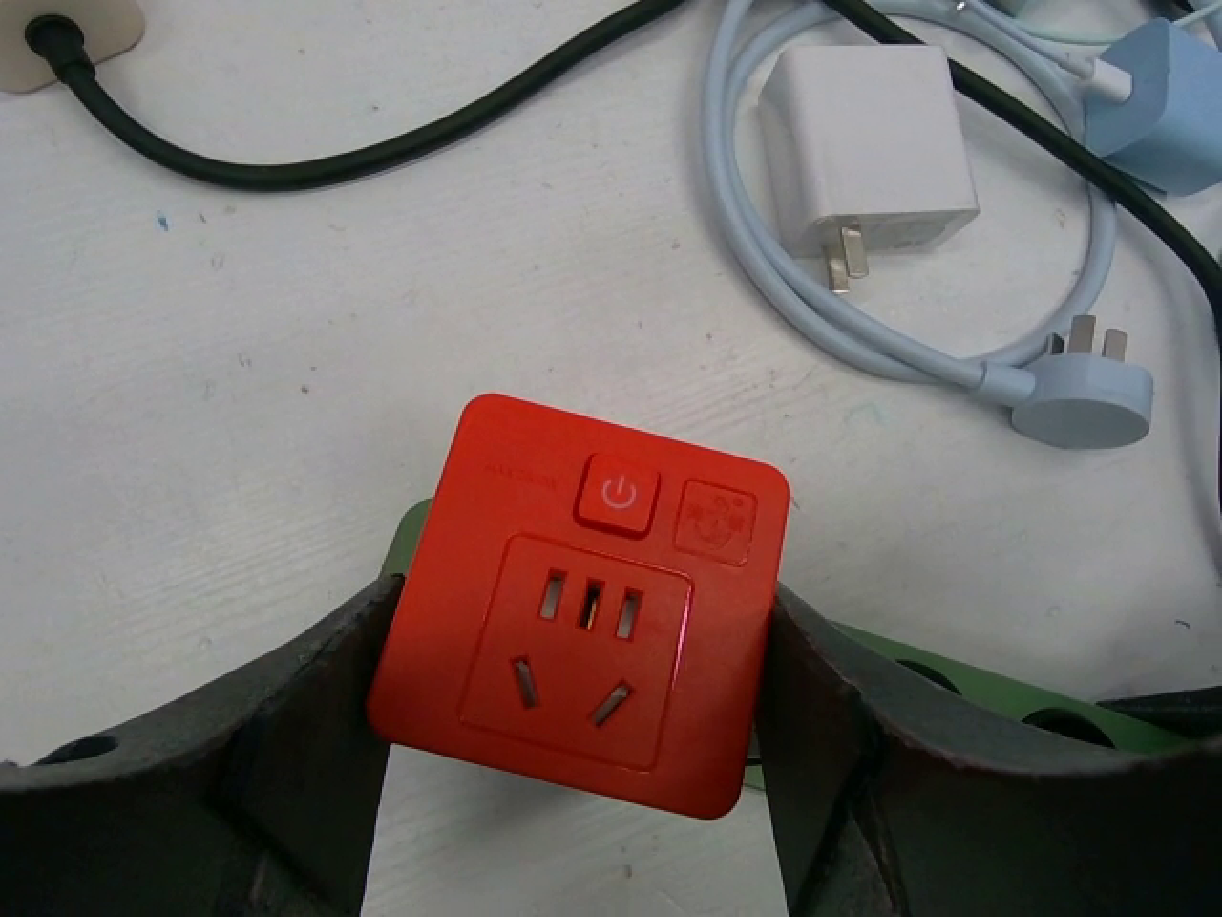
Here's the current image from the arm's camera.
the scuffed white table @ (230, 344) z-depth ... 20.7cm.
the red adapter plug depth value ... 12.0cm.
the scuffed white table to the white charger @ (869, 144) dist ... 19.3cm.
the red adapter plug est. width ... 5.8cm.
